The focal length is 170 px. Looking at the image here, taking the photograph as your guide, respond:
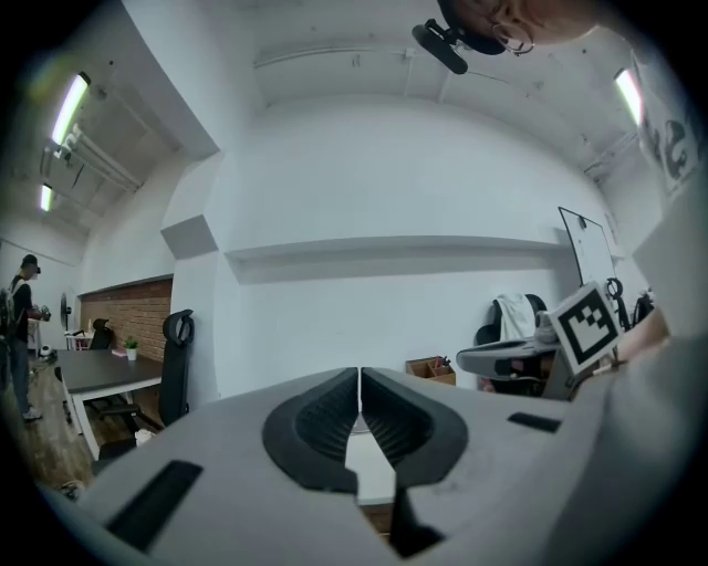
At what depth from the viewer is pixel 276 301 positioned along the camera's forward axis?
877mm

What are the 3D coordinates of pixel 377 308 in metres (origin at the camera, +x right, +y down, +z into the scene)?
(0.117, 0.140, 0.861)

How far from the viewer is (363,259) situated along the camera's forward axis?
3.005 ft

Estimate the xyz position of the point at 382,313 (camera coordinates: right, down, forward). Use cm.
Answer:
(14.0, 16.3, 85.6)

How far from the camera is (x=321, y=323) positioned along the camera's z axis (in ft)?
2.791

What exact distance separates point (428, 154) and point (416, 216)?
0.539 meters

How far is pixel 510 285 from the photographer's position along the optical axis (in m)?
0.867

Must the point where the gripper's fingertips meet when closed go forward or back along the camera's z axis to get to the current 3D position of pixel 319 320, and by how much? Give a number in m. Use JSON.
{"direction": "forward", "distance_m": 0.745}

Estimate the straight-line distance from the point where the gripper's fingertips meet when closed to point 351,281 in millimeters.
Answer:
786

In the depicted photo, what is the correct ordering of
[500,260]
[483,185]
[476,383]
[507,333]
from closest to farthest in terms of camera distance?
[507,333]
[476,383]
[483,185]
[500,260]

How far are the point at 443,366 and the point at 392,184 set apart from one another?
97.7 cm

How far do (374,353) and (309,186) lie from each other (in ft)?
3.173

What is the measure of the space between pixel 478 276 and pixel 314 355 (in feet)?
3.446

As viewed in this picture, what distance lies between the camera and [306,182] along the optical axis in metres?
0.840

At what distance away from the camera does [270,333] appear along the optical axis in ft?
2.761

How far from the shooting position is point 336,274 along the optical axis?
90.1 centimetres

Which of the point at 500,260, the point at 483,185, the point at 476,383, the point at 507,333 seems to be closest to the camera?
the point at 507,333

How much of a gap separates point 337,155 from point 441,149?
711 millimetres

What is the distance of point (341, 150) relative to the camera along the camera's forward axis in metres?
0.893

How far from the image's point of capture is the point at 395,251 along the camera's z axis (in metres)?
0.922

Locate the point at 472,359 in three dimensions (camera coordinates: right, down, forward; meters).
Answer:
(0.147, 0.098, 0.173)

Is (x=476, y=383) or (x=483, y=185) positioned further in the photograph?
(x=483, y=185)

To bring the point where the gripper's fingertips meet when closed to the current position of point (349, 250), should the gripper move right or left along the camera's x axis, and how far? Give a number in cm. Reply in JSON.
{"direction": "left", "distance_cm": 4.4}

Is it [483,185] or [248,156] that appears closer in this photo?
[483,185]

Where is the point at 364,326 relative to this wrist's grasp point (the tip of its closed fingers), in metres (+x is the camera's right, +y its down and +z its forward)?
(0.039, 0.177, 0.734)

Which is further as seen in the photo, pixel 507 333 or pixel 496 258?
pixel 496 258

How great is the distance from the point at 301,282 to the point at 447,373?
2.890 feet
